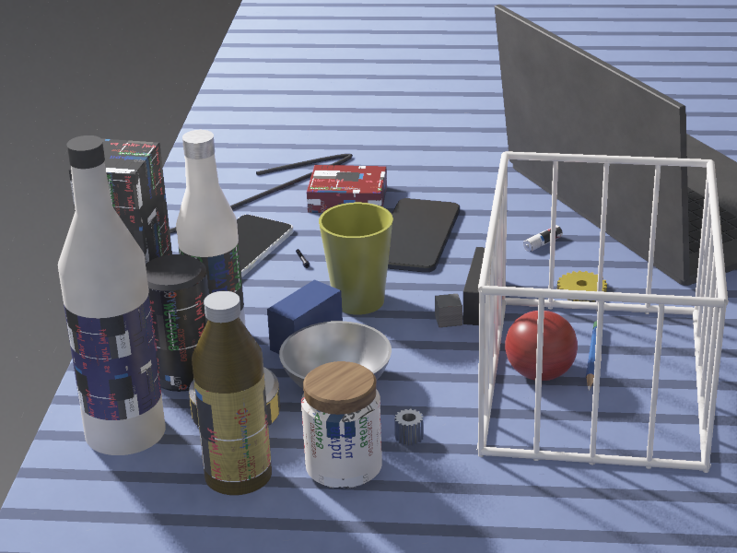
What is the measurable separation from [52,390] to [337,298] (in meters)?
1.159

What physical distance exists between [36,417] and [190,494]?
1.223m

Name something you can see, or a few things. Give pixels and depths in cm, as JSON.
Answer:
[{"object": "laptop", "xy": [610, 121], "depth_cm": 161.4}, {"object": "block", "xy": [448, 310], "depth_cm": 154.7}]

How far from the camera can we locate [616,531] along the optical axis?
1.273m

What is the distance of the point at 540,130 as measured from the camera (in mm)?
1763

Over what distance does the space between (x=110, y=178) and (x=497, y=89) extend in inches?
30.39

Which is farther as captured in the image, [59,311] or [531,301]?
[59,311]

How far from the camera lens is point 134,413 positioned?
1.367m

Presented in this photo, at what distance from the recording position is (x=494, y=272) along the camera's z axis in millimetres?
1388

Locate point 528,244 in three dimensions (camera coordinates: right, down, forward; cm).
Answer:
(17.9, -3.6, 168.2)

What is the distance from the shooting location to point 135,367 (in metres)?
1.346

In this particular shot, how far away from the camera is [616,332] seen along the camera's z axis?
153.9 cm

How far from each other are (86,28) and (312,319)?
2.706 meters

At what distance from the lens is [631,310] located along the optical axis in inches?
61.62

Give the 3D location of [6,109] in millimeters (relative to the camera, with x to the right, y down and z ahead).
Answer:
(-864, -399, 3578)

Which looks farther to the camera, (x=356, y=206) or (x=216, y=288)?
(x=356, y=206)

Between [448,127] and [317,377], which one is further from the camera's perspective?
[448,127]

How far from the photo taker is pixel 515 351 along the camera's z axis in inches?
56.78
